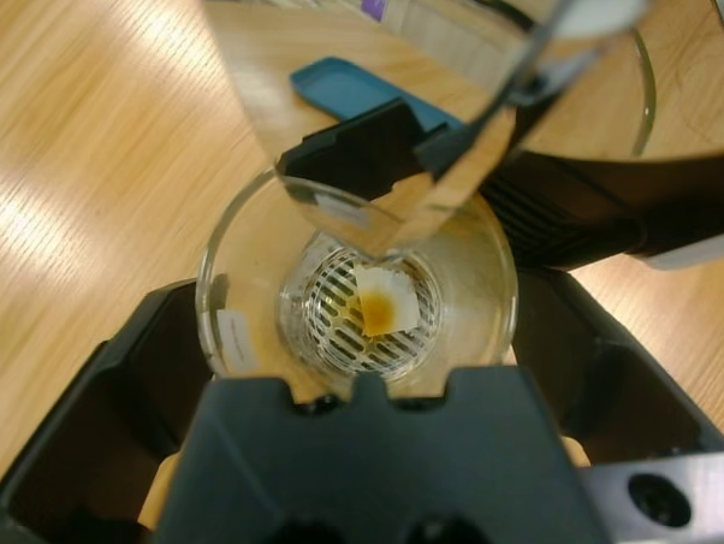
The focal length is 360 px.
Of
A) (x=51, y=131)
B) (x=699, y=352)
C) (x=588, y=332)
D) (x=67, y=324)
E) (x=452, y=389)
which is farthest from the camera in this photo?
(x=51, y=131)

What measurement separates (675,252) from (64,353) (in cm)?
25.6

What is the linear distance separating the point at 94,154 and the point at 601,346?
10.10 inches

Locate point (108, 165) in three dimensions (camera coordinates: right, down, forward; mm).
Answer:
(-142, -60, 207)

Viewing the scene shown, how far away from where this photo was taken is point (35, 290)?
19.8 cm

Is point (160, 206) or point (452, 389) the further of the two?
point (160, 206)

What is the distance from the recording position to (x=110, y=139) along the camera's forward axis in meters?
0.21

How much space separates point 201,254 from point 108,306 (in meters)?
0.06

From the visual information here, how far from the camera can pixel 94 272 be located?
197 mm

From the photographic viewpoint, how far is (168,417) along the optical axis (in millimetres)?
81

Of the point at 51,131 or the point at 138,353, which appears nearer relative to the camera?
the point at 138,353

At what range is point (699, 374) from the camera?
0.17m

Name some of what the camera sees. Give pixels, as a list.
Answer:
- little amber coffee (386, 307)
- blue tray (360, 88)
- small clear glass tumbler (245, 289)

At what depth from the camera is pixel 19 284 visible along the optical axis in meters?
0.20

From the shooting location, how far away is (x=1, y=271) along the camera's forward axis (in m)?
0.20

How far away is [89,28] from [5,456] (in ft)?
0.83

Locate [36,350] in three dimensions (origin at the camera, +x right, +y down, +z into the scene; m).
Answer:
(-0.177, 0.043, 0.192)

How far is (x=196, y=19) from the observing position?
8.60 inches
